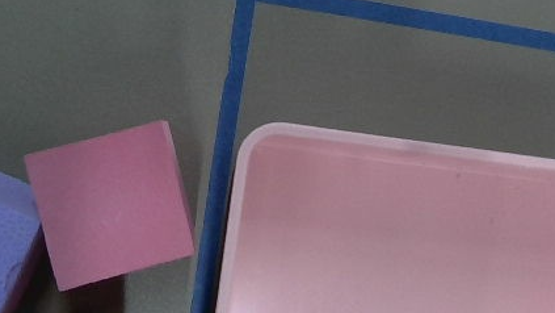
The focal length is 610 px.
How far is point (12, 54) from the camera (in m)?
0.31
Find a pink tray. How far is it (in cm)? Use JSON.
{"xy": [428, 301], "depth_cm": 33.3}
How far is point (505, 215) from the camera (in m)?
0.33
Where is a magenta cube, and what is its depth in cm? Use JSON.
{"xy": [108, 191], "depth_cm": 25.8}
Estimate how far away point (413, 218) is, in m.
0.33
